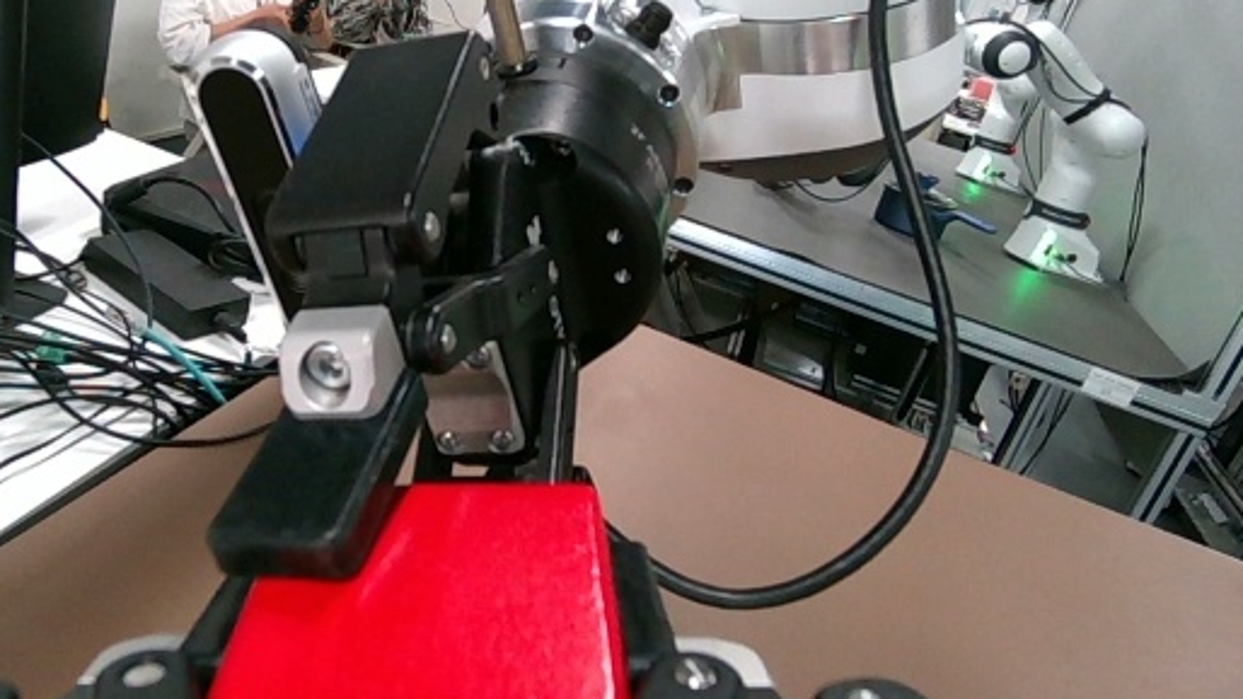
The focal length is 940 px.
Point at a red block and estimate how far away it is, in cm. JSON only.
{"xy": [455, 673], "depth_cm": 10.7}
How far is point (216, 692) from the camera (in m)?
0.11
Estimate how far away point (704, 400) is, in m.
1.12
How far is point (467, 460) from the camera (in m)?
0.23
